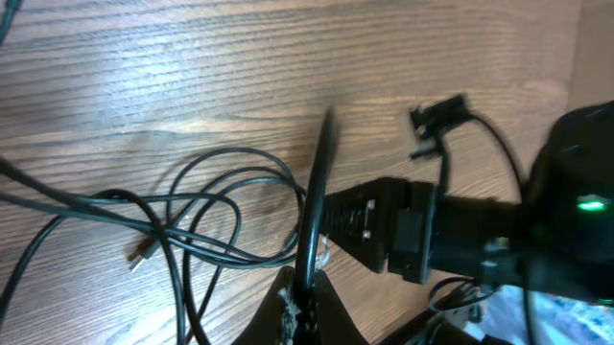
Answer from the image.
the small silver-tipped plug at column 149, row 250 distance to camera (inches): 10.0
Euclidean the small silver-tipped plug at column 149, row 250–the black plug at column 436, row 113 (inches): 10.1
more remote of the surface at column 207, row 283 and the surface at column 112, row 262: surface at column 207, row 283
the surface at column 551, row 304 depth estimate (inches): 34.6
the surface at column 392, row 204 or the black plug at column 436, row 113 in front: surface at column 392, row 204
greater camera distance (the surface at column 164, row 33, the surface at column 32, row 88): surface at column 164, row 33
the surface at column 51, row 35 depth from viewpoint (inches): 7.9
